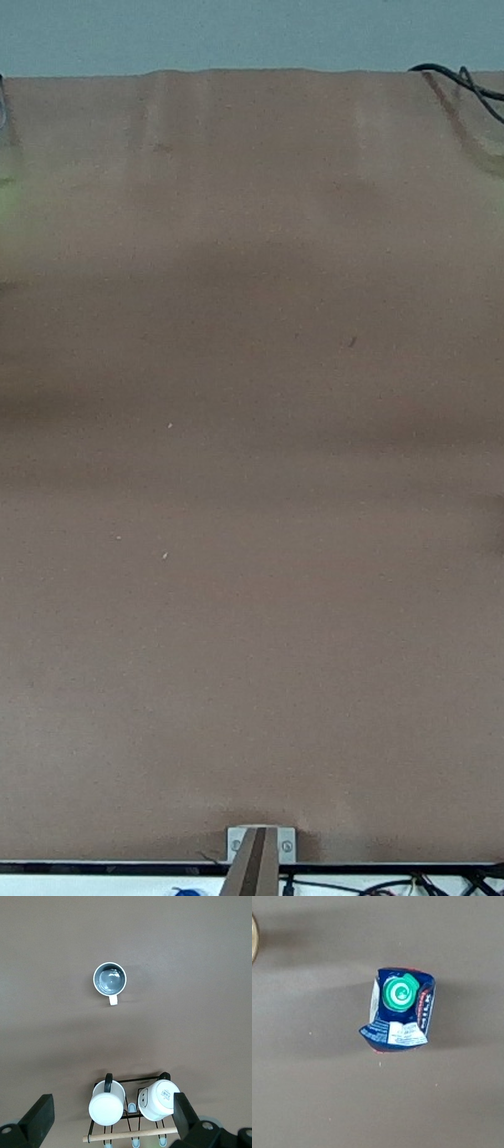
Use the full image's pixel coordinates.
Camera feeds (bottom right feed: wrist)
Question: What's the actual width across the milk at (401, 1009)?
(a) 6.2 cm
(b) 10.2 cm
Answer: (a) 6.2 cm

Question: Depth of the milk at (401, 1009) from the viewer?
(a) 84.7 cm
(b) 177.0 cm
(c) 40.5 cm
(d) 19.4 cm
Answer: (c) 40.5 cm

